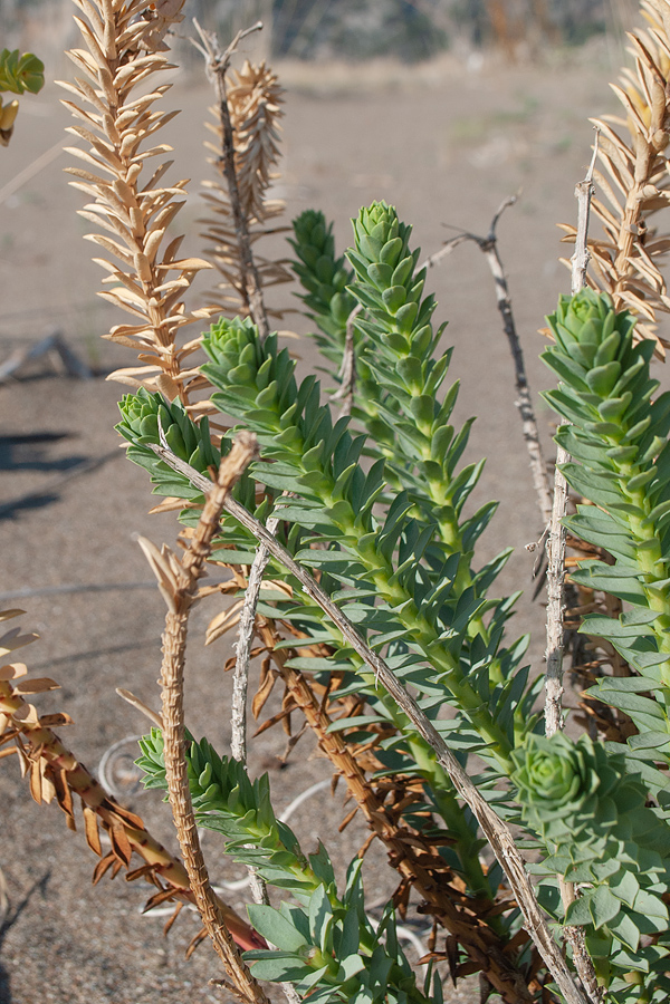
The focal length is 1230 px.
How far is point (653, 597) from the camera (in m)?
0.26
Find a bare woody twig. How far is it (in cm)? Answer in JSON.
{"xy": [563, 498], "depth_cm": 27.2}
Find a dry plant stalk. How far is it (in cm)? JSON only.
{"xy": [515, 351], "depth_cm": 35.9}
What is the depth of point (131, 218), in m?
0.29
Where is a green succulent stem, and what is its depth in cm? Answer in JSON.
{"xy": [327, 491], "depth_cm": 26.1}
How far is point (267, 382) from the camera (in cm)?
24.8
